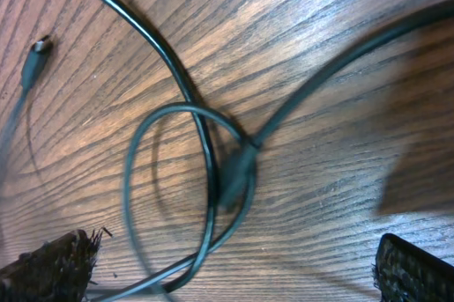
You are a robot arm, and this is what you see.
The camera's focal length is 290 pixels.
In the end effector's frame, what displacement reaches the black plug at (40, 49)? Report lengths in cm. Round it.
left 11 cm, up 5 cm, forward 9 cm
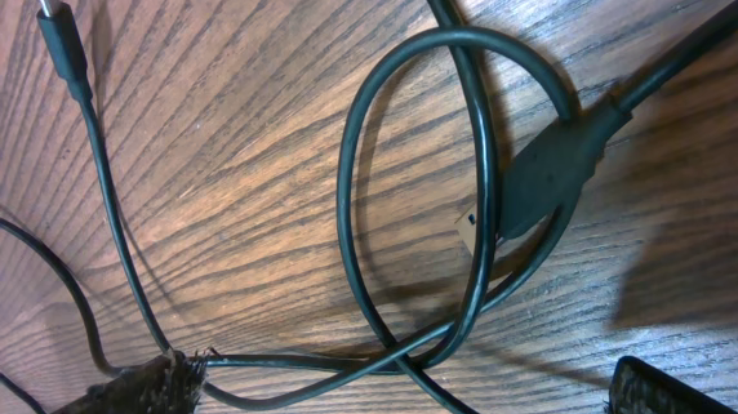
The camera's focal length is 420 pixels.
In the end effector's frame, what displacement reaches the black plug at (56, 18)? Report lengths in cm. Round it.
left 12 cm, up 8 cm, forward 8 cm
